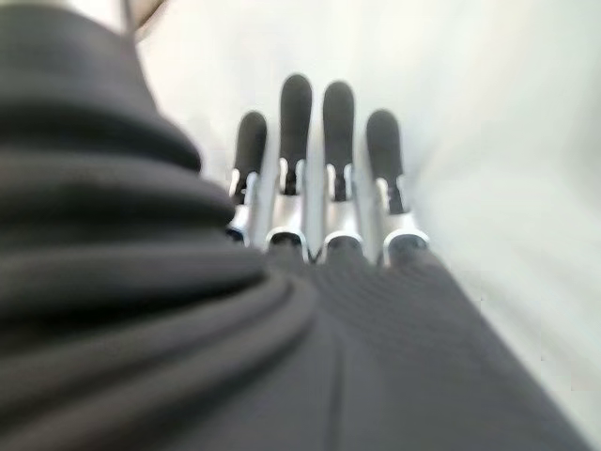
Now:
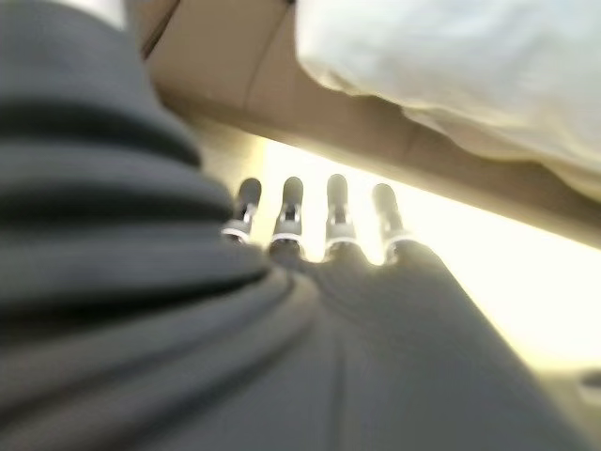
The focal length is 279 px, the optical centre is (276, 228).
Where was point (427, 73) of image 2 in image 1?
out of view
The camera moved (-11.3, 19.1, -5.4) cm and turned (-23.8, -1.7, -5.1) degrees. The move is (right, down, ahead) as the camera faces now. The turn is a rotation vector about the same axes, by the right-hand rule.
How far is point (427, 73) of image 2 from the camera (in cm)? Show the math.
Same point in image 1: out of view, so can't triangulate
Depth by eye ≈ 17.4 cm
